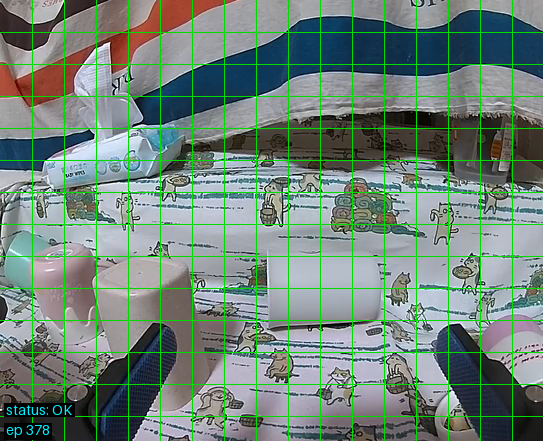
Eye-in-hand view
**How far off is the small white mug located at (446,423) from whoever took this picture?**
0.161 meters.

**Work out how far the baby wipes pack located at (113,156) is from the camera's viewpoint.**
0.372 meters.

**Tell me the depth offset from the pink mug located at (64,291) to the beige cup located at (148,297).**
-0.078 meters.

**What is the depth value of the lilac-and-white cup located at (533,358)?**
0.126 meters.

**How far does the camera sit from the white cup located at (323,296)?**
0.287 meters.

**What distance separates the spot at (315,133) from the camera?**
0.488 meters.

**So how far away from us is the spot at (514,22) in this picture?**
0.206 meters.

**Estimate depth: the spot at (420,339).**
0.279 meters.

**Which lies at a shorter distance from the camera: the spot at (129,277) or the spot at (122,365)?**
The spot at (122,365).

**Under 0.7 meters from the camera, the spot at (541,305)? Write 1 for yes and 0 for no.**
1

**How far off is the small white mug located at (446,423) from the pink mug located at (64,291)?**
0.356 meters.

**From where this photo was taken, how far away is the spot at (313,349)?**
0.277 meters.

